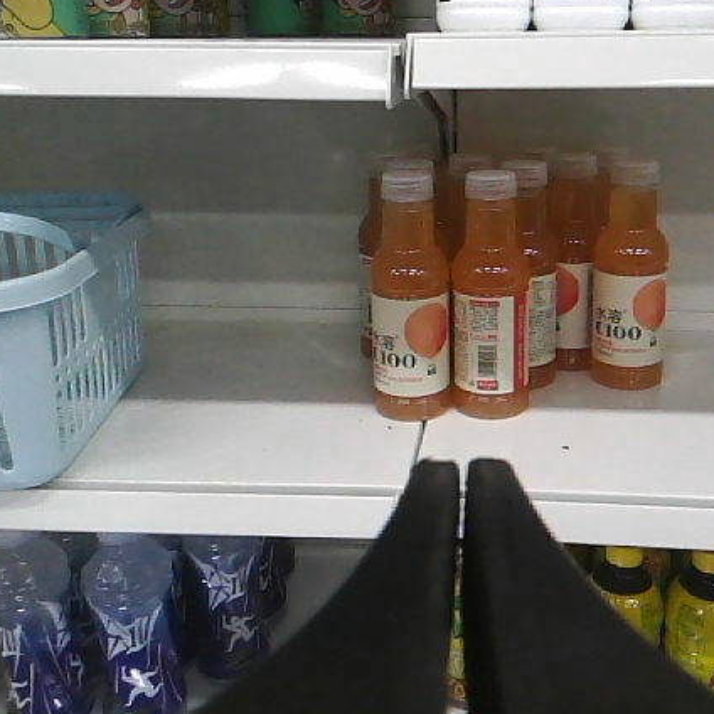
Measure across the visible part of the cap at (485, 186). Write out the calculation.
True size ≈ 3.8 cm
Edge pixels: (465, 186), (516, 186)
Apparent size = 516 - 465 = 51 px
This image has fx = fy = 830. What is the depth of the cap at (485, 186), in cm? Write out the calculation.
Depth = focal length · true size / apparent size = 830 · 3.8 / 51 = 61.8 cm
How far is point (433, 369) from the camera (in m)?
0.666
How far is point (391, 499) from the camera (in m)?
0.574
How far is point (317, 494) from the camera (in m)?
0.578
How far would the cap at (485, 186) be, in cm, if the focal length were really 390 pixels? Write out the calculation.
Depth = focal length · true size / apparent size = 390 · 3.8 / 51 = 29.1 cm
